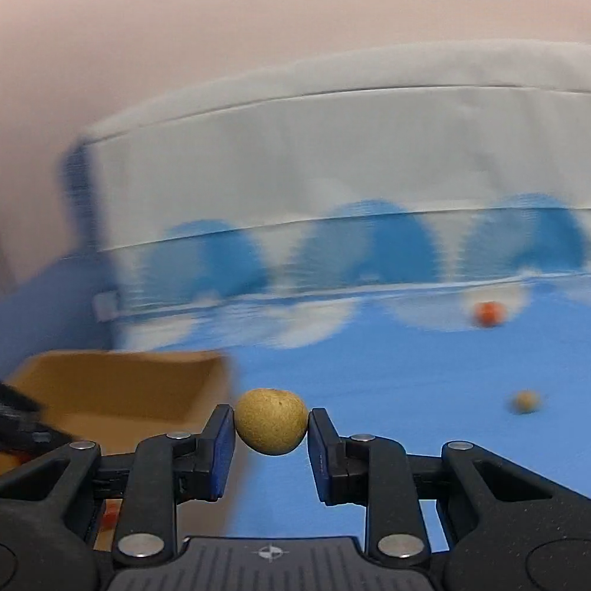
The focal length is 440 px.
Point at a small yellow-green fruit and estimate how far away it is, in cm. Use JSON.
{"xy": [271, 420], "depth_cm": 13.5}
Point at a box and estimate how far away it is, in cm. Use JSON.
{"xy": [110, 399], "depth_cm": 54.5}
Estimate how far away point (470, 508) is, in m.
0.066
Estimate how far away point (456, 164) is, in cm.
68.0
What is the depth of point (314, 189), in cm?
73.5
